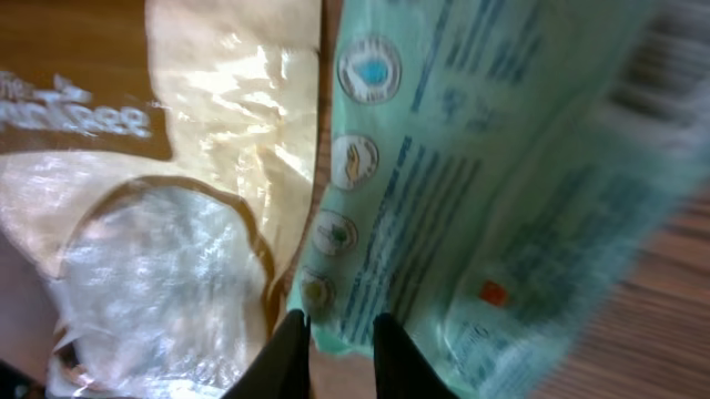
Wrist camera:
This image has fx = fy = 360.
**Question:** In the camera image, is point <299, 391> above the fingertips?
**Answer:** No.

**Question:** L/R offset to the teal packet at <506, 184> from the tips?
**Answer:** I'd say 32 mm to the right.

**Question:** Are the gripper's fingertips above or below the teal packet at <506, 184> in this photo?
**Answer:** In the photo, the gripper's fingertips are below the teal packet at <506, 184>.

